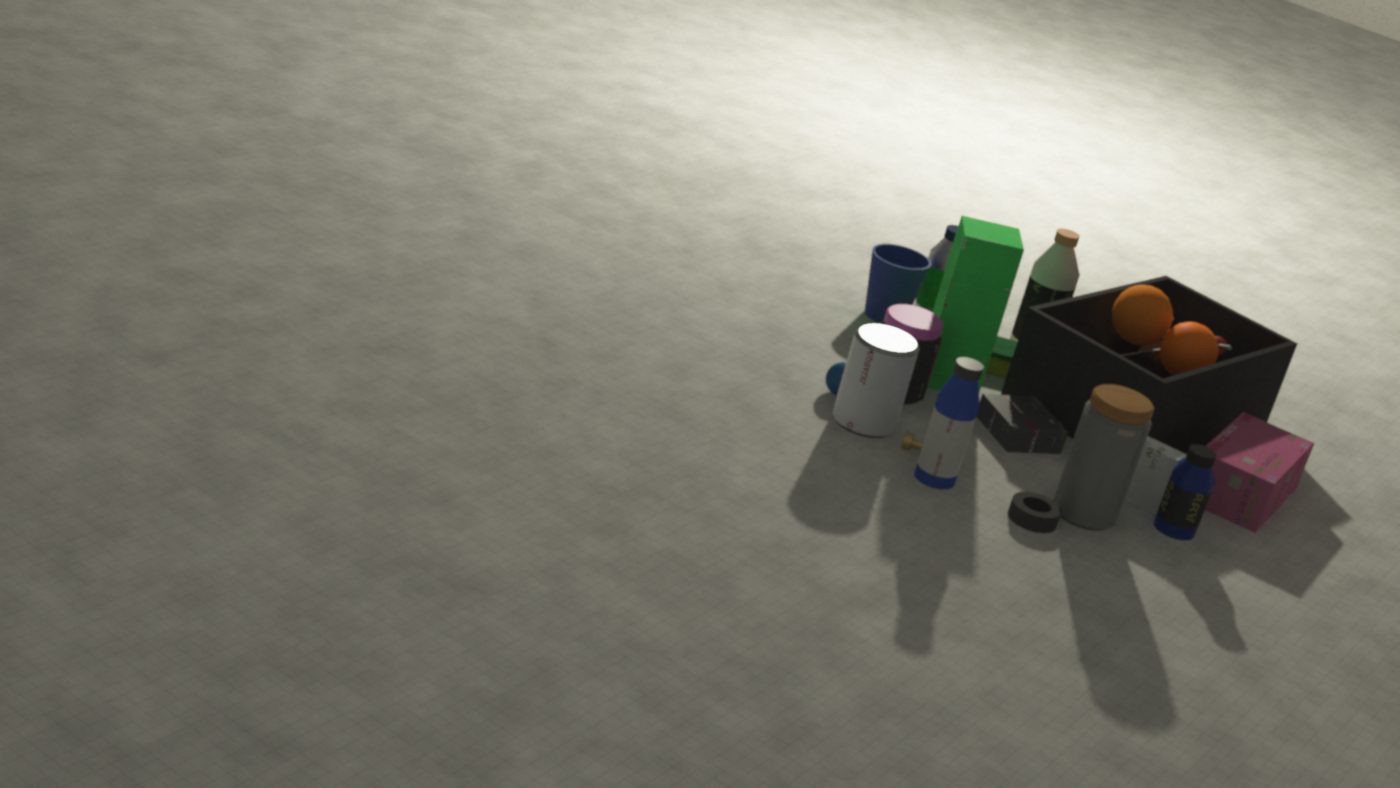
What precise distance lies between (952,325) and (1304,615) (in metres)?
0.532

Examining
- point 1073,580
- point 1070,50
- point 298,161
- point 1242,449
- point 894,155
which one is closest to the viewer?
point 1073,580

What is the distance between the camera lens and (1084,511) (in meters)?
2.184

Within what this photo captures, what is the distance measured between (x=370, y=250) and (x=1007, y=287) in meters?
0.758

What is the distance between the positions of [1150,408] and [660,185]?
0.930m

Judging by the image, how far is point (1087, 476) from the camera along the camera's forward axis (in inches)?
85.41

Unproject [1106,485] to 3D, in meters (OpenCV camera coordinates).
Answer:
(0.433, 0.098, 2.168)

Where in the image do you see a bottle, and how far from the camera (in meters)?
(950, 426), 2.173 meters

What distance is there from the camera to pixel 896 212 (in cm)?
296.6

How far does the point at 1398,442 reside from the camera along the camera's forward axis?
2.609 meters

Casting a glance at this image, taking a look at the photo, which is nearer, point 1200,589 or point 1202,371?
point 1200,589

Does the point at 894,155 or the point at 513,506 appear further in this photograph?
the point at 894,155

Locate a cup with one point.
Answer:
[893, 278]

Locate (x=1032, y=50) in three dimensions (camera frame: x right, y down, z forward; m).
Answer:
(0.649, -0.670, 3.969)

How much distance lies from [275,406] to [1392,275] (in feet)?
6.324

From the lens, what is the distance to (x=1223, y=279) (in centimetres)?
302.0

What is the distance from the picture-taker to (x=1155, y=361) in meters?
2.471

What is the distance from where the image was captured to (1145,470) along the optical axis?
225.6cm

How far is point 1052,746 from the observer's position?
5.933 feet
